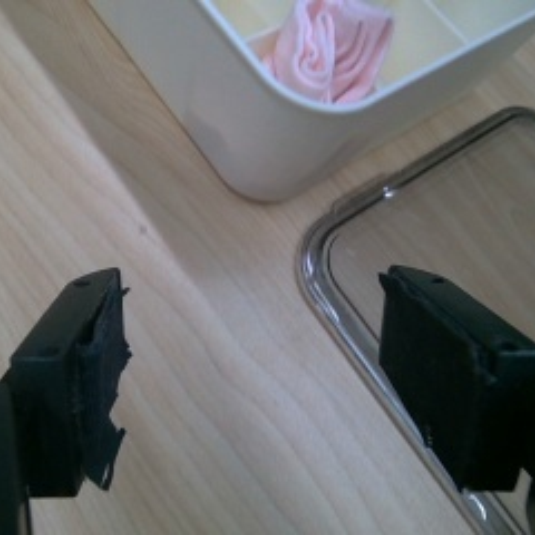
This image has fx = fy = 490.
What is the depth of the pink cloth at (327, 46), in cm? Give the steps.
Actual size ~ 4.5 cm
Edges: (281, 30), (380, 66)
Apparent size = sqrt((380 - 281)**2 + (66 - 30)**2) = 105 px
Distance = focal length * actual size / apparent size = 490 * 4.5 / 105 = 21.0 cm
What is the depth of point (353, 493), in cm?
18.9
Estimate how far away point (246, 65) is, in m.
0.162
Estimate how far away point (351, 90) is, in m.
0.209
